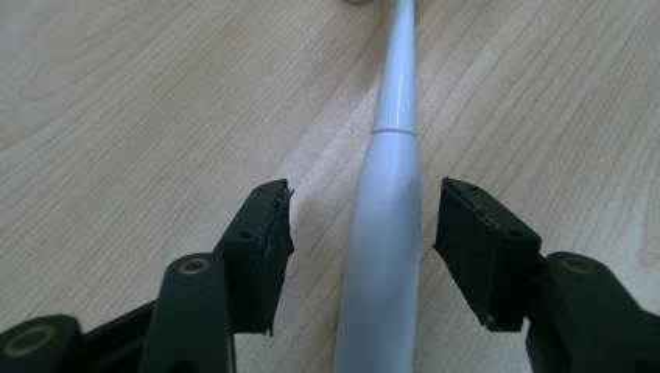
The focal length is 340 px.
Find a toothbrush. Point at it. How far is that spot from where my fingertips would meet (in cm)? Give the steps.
Where the fingertips would meet: at (358, 209), depth ~ 11.4 cm
Toothbrush: at (385, 233), depth ~ 11.3 cm
Forward = object depth - fingertip depth = 11.3 - 11.4 = -0.1 cm
Right of the fingertips ~ 0.9 cm
Down from the fingertips ~ 0.8 cm
Distance = sqrt(forward**2 + right**2 + down**2) = sqrt((-0.1)**2 + 0.9**2 + 0.8**2) = 1.2 cm
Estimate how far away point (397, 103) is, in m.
0.123
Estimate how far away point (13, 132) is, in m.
0.140
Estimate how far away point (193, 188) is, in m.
0.134
